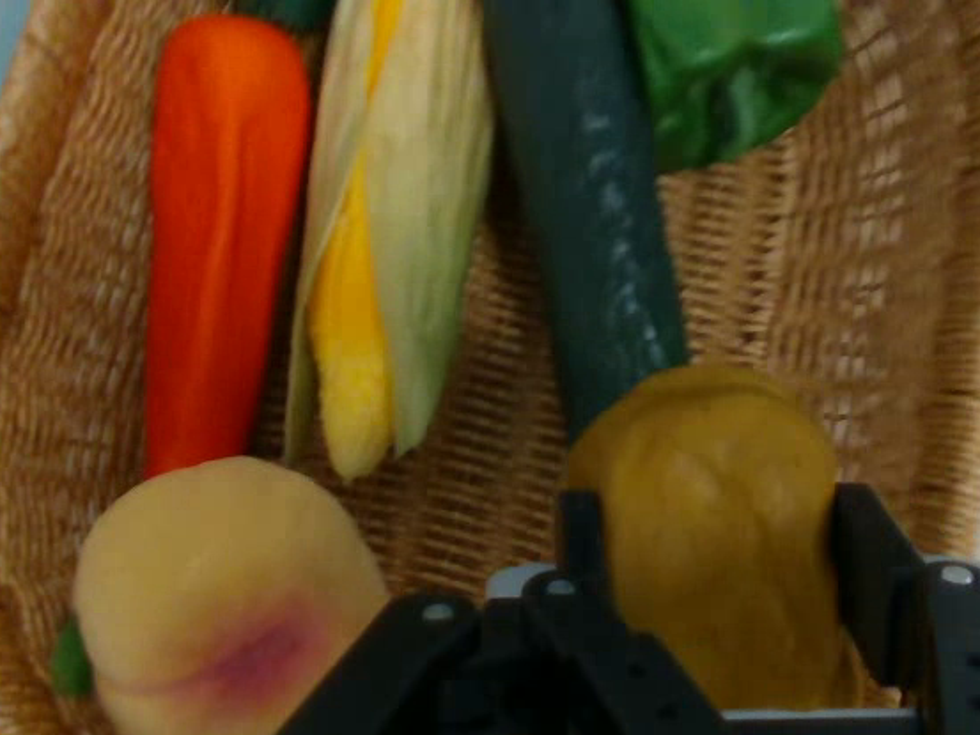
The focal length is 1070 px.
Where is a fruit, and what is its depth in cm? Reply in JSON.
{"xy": [709, 480], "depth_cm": 18.3}
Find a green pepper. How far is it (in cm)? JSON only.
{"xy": [736, 61], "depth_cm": 30.8}
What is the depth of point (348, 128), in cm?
31.0
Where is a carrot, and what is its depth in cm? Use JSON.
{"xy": [224, 232], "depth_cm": 30.6}
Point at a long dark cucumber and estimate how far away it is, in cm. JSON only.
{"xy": [585, 197], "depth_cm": 29.9}
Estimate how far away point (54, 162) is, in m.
0.307
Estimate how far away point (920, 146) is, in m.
0.326
